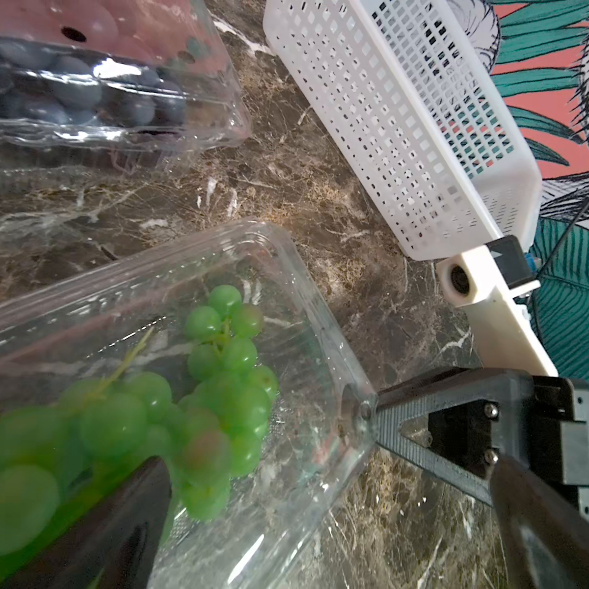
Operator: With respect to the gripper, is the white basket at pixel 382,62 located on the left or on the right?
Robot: The white basket at pixel 382,62? right.
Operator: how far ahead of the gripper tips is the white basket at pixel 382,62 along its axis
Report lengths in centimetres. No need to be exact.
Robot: 23 cm more.
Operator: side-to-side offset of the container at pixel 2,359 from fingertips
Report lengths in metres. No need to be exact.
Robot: 0.14 m to the left or so.
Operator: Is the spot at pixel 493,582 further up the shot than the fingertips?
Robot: No.
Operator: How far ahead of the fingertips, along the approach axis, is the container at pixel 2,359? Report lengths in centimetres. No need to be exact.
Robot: 5 cm ahead.
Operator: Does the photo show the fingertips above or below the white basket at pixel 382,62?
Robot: The fingertips appear below the white basket at pixel 382,62 in the photo.
